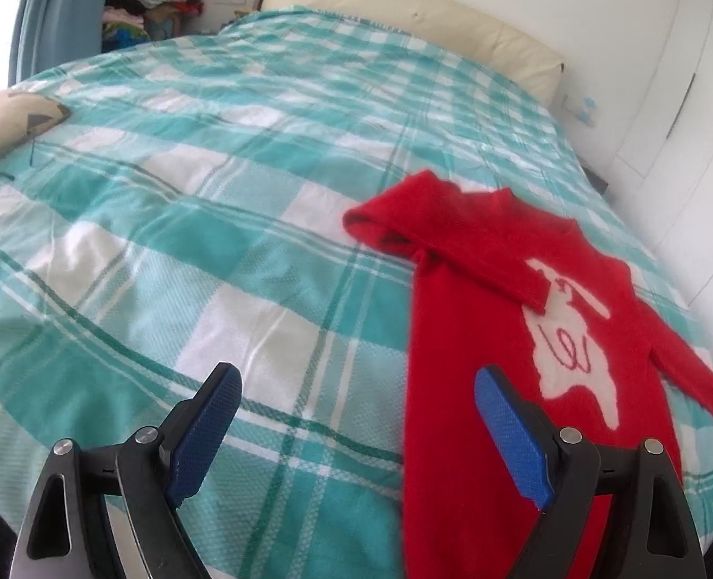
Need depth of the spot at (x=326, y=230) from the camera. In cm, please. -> 29.4 cm
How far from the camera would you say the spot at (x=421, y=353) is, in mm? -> 214 mm
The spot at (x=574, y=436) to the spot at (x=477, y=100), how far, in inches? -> 53.7 in
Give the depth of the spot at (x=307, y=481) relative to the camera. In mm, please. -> 140 mm
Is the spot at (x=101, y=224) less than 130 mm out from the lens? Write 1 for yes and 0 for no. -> 0
